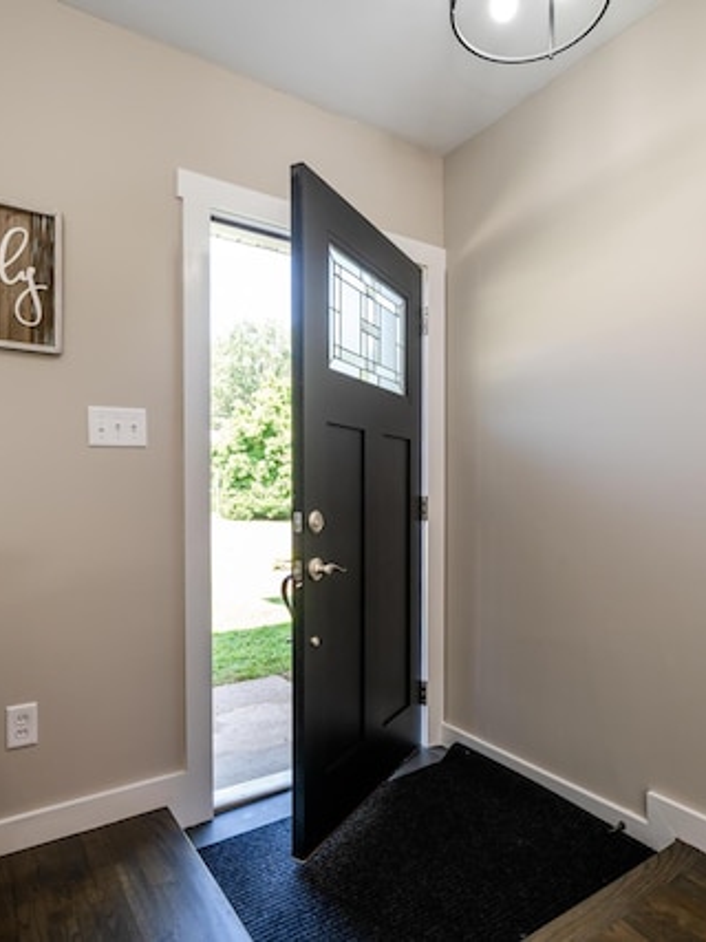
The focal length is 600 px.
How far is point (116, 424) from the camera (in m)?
1.82
